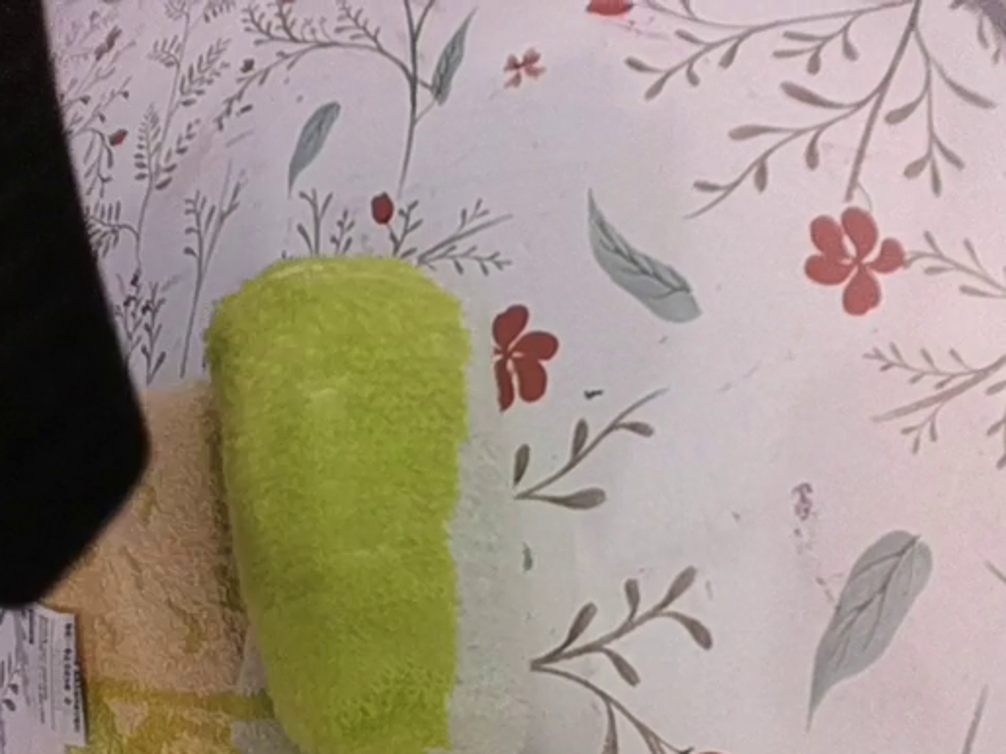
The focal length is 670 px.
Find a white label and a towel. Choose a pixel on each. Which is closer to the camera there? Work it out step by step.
White label: at (55, 678), depth ≈ 13.0 cm
Towel: at (368, 483), depth ≈ 7.8 cm
Depths: 7.8 < 13.0
Closer to the camera: towel
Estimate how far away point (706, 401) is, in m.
0.100
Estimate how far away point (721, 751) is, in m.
0.089
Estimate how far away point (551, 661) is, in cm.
10.3
